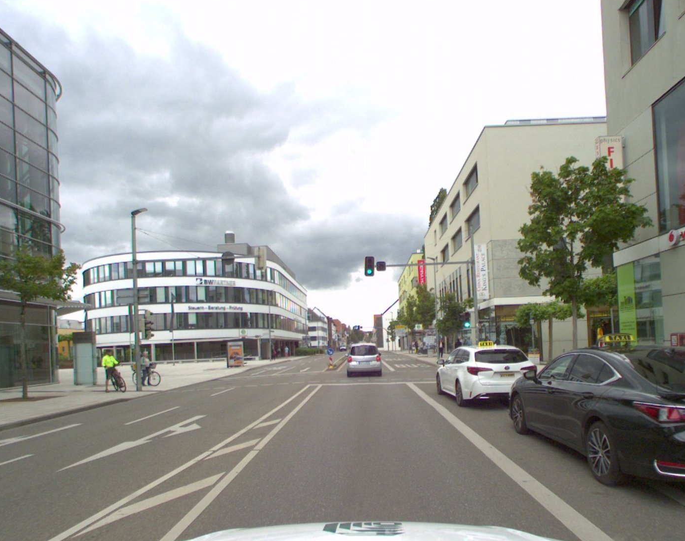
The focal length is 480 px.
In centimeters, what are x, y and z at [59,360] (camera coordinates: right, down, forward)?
(-3985, 1266, 6792)

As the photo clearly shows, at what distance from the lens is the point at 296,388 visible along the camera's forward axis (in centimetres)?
1678

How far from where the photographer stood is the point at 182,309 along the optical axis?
220ft

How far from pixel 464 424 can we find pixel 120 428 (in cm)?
703

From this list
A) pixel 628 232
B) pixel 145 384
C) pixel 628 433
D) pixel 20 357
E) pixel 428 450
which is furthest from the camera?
pixel 145 384

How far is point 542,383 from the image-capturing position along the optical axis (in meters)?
6.72

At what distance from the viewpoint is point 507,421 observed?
8.66 metres

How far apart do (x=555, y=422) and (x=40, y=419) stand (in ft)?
42.1

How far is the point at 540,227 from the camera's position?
14.2 metres

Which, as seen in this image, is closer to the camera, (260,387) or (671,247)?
(671,247)

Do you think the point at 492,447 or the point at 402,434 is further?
the point at 402,434

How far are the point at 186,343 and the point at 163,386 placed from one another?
5641cm

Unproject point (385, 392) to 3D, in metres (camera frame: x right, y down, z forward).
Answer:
(1.35, 3.77, 14.58)

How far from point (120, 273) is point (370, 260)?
54.2 m

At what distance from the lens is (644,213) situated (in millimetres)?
13746

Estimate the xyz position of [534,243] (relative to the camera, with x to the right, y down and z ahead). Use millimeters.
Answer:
(5597, -730, 14070)

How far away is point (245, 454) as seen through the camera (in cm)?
654

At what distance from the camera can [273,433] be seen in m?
8.01

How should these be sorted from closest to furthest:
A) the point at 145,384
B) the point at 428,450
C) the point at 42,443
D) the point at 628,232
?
the point at 428,450, the point at 42,443, the point at 628,232, the point at 145,384

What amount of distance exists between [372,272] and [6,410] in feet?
54.9

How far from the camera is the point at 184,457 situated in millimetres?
6412

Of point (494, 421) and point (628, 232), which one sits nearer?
point (494, 421)

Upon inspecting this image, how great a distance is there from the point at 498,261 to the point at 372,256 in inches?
404
